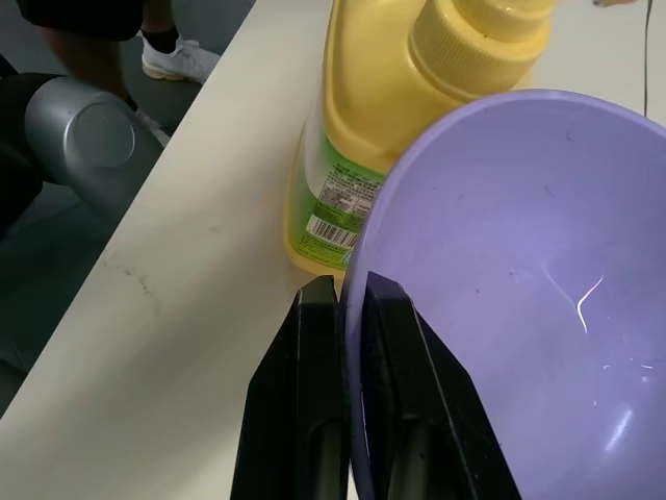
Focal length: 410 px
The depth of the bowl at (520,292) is 5.5 in.
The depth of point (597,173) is 4.9 in.
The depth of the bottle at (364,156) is 5.4 in.
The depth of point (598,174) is 5.0 in.
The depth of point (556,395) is 5.4 in.
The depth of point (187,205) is 9.5 in.
